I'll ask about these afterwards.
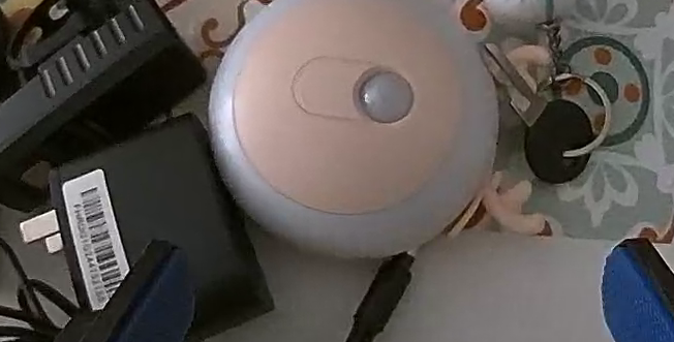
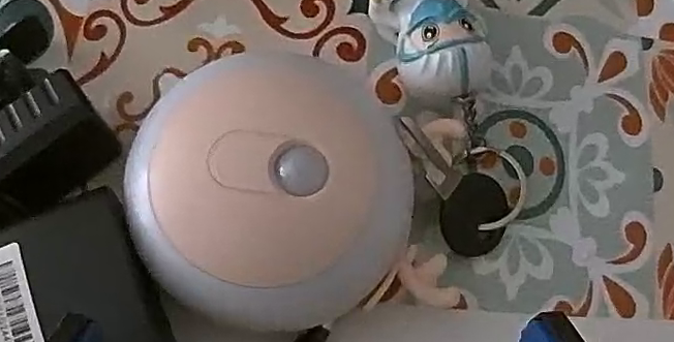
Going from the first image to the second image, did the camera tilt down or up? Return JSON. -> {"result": "up"}
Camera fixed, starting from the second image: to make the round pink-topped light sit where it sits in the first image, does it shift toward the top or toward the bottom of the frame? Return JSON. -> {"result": "toward the top"}
